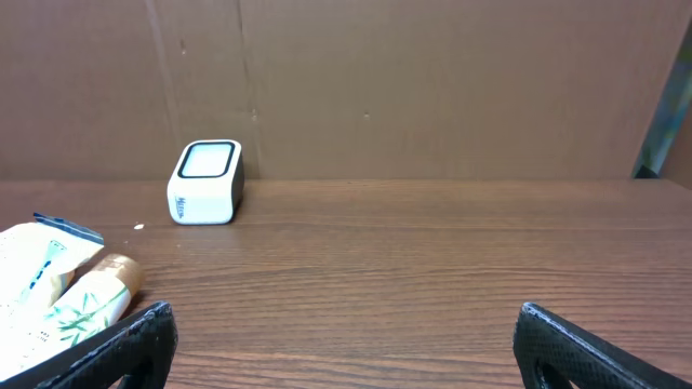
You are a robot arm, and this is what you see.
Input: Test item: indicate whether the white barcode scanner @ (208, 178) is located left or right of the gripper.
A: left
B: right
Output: A
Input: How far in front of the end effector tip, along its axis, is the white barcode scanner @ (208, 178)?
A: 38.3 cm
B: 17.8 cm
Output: A
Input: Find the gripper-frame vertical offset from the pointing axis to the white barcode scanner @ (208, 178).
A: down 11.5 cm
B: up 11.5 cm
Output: A
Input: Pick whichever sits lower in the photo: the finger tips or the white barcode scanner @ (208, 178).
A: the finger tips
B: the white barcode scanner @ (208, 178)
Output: A
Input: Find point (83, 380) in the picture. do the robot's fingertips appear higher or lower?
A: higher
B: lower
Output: A
